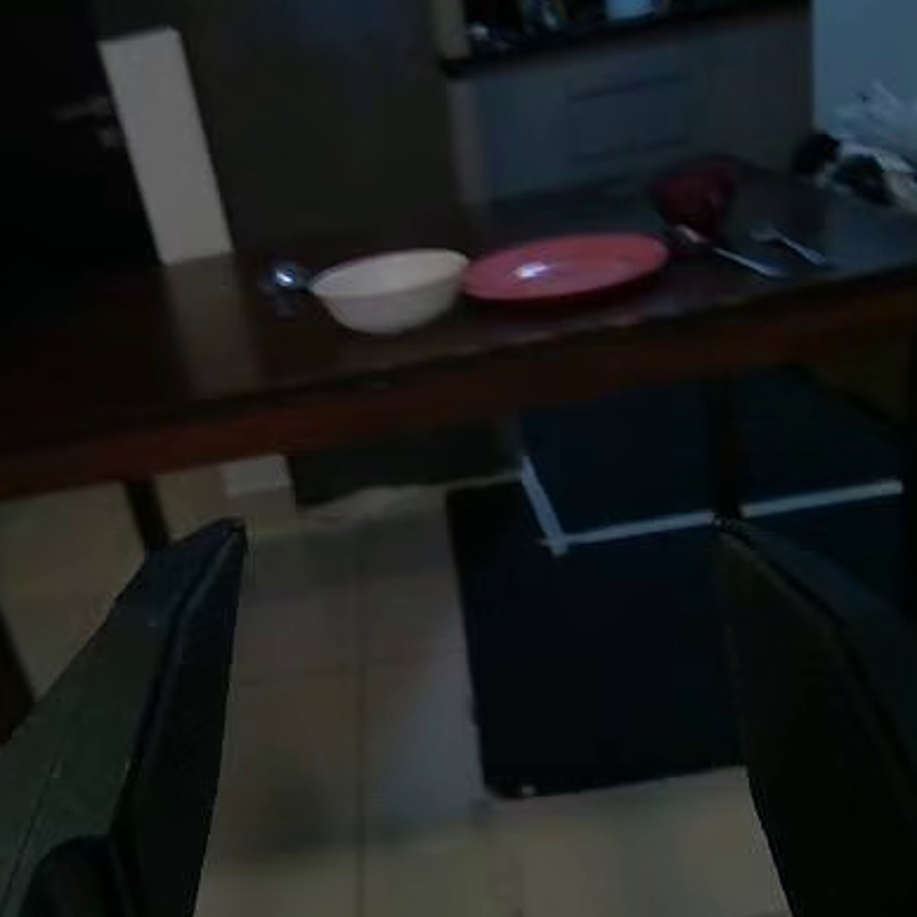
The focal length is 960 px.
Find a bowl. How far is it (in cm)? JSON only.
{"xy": [367, 306], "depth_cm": 85.8}
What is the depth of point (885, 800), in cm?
7.3
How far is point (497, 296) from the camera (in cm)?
87.3
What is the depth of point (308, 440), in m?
0.840
